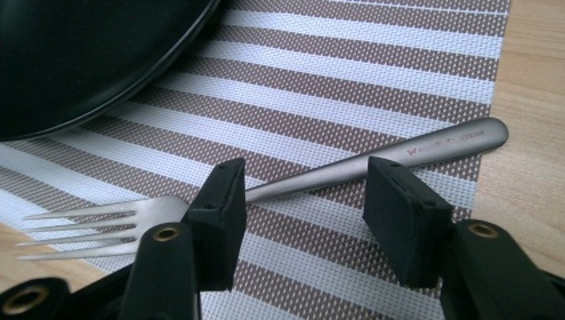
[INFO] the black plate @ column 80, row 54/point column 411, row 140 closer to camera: point column 411, row 140
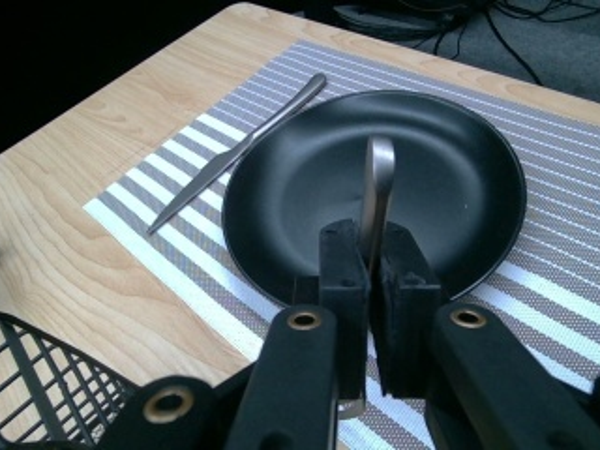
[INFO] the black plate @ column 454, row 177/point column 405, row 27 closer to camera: black plate @ column 454, row 177
